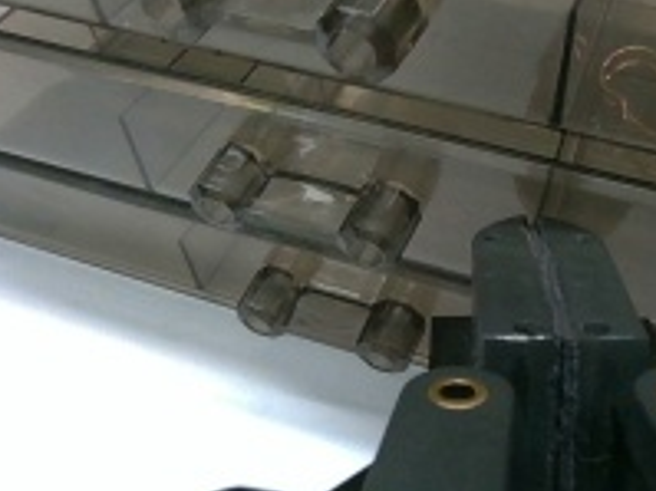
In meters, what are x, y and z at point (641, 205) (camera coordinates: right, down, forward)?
(0.044, -0.006, 0.096)

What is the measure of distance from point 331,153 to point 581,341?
57mm

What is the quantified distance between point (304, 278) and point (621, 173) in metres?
0.068

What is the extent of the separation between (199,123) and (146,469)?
0.226 feet

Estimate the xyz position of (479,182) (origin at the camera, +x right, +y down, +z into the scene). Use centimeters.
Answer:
(2.3, -1.0, 10.8)

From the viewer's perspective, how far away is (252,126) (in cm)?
12.0

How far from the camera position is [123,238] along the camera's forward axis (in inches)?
6.48

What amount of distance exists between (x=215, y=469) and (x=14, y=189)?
2.92 inches

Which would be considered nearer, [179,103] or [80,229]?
[179,103]

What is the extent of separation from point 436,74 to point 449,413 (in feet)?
0.158

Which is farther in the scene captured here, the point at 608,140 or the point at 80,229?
the point at 80,229

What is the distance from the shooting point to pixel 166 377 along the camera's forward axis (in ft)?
0.528

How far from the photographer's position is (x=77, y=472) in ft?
0.494

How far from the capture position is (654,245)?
0.090 meters

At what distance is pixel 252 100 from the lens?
11.6cm

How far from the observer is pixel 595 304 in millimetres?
77

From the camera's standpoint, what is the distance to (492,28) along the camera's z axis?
8.6 cm

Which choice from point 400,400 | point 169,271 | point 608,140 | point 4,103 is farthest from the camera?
point 169,271

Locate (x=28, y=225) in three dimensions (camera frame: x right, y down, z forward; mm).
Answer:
(-67, -5, 180)

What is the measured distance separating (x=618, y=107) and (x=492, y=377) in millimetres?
40

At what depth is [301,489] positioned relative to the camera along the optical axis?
0.462ft

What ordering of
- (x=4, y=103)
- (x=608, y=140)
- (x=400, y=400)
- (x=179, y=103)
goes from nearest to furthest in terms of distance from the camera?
1. (x=400, y=400)
2. (x=608, y=140)
3. (x=179, y=103)
4. (x=4, y=103)

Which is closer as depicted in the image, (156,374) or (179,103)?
(179,103)
